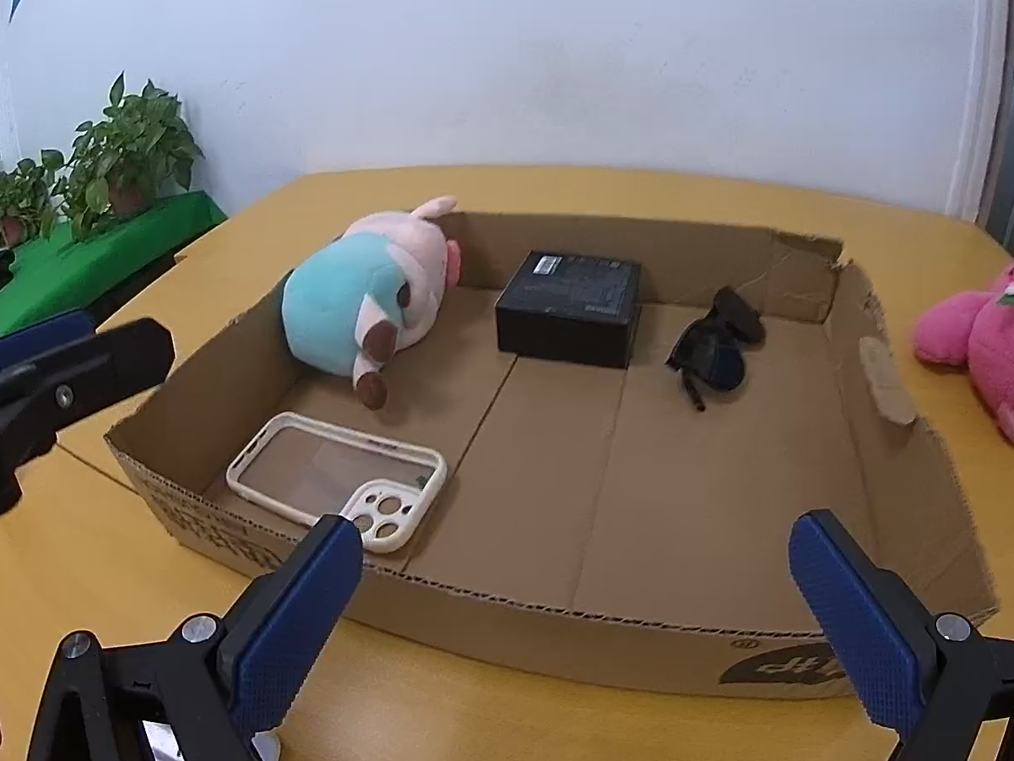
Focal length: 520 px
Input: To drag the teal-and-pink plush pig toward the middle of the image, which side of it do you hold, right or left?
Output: right
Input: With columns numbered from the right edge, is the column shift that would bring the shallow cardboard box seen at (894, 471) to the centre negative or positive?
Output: positive
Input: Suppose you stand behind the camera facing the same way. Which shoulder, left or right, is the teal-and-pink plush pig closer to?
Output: left
